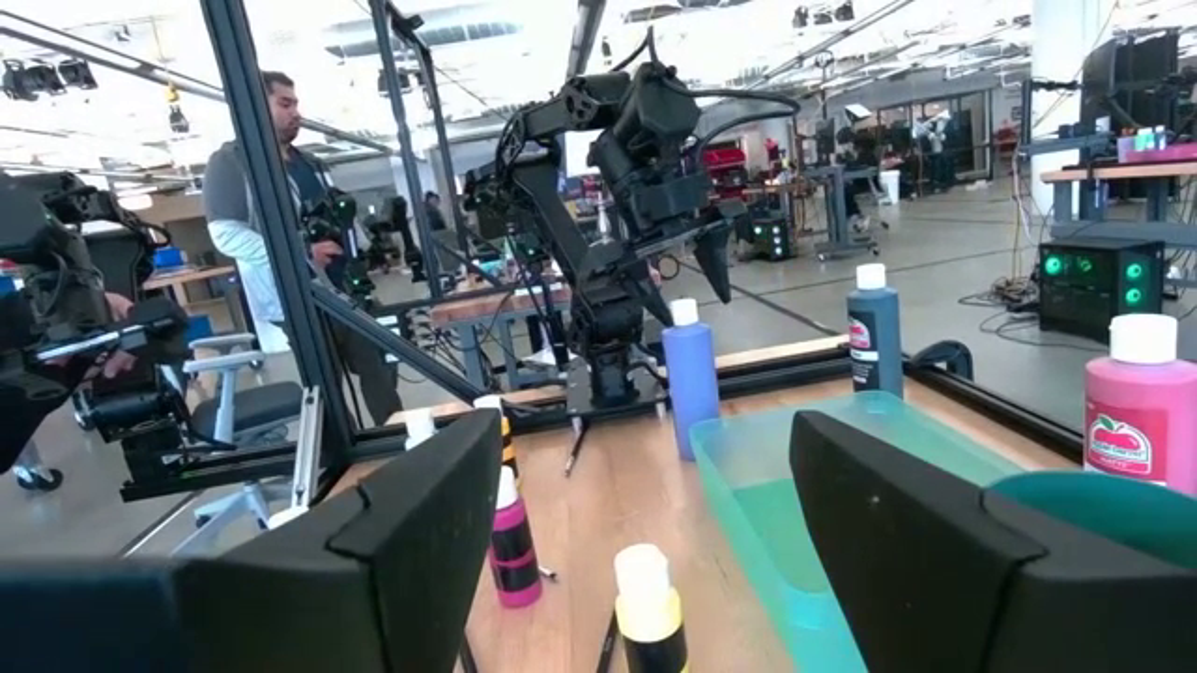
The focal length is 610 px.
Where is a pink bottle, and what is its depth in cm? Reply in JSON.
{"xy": [1141, 384], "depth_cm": 32.8}
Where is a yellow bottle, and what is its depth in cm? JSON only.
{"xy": [646, 601], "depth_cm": 30.0}
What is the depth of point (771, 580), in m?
0.35
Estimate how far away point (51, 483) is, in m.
3.34
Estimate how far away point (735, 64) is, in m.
5.06
